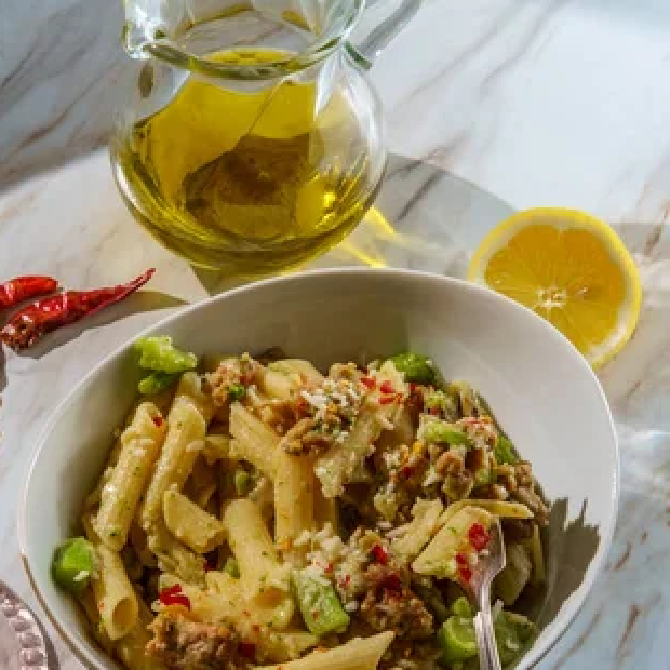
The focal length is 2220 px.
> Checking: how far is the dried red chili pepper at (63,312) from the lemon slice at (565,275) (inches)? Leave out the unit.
7.1
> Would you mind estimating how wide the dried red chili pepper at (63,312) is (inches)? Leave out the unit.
0.4
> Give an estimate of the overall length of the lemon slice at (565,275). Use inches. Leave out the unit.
2.4
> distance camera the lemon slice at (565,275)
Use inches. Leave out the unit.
31.0
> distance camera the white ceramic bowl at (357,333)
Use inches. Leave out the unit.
29.8
